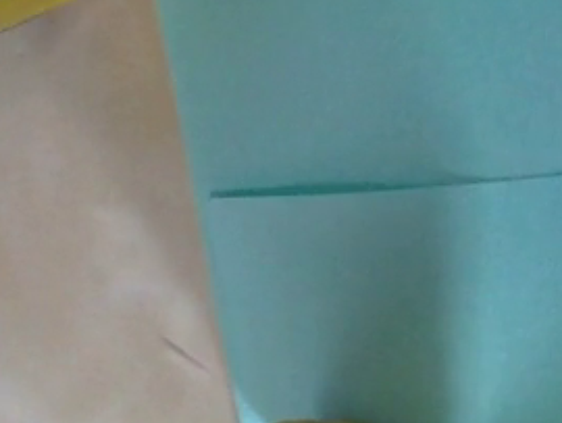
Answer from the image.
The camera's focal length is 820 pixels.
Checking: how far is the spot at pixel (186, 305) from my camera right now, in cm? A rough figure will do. The depth is 10 cm.
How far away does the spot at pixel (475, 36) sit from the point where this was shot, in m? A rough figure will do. Maybe 0.08 m.
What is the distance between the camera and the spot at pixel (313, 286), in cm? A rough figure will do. Estimated at 9 cm.
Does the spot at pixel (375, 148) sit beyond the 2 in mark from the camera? Yes
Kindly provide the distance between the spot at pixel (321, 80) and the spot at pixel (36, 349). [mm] Just about 64 mm.
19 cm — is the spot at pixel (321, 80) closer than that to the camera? Yes
